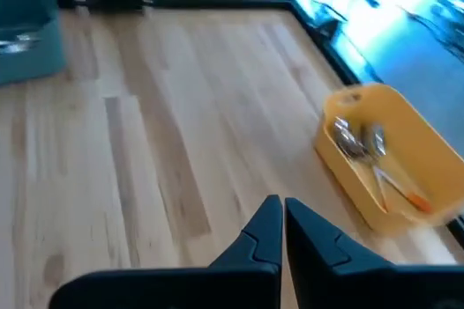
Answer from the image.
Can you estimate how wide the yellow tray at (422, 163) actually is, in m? Looks like 0.214 m.
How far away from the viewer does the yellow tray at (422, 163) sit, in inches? 16.5 in or so.
